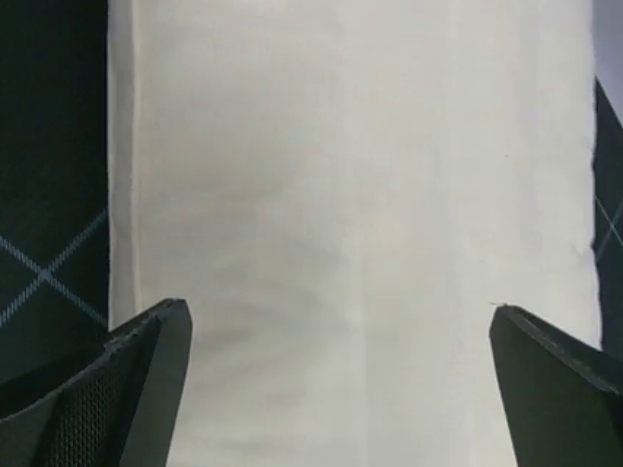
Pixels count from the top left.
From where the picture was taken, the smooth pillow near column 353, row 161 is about 24.2 centimetres away.
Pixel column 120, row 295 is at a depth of 20.3 centimetres.
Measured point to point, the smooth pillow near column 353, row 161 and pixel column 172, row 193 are 7.7 centimetres apart.
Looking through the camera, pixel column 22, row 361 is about 23.9 centimetres away.
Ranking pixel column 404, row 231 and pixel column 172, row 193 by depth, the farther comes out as pixel column 404, row 231.
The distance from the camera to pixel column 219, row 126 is 21.5 centimetres.
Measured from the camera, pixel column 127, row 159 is 20.8 centimetres away.
